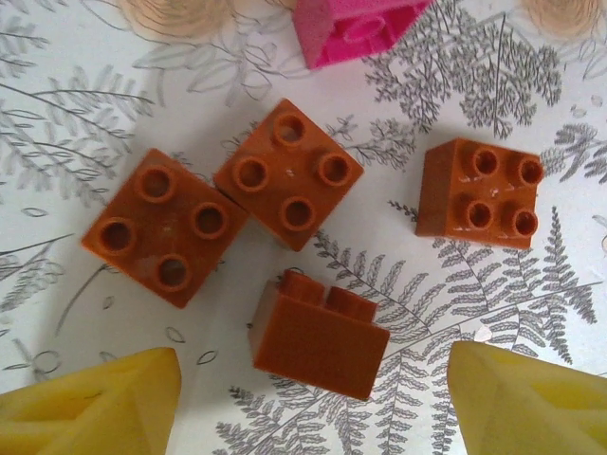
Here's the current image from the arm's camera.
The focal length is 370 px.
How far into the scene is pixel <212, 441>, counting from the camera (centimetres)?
Around 11.6 centimetres.

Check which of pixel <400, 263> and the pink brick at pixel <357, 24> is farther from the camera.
Pixel <400, 263> is farther.

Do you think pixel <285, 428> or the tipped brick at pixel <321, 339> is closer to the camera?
The tipped brick at pixel <321, 339> sits closer.

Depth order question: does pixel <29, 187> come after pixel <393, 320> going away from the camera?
No.

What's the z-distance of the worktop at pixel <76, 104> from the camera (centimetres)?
Maybe 11.0 centimetres.

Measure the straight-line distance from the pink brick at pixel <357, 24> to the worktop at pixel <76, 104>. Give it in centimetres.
I'd say 8.7 centimetres.

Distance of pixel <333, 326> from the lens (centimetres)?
9.5 centimetres, roughly.

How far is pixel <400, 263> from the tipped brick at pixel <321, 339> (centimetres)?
4.9 centimetres or so.

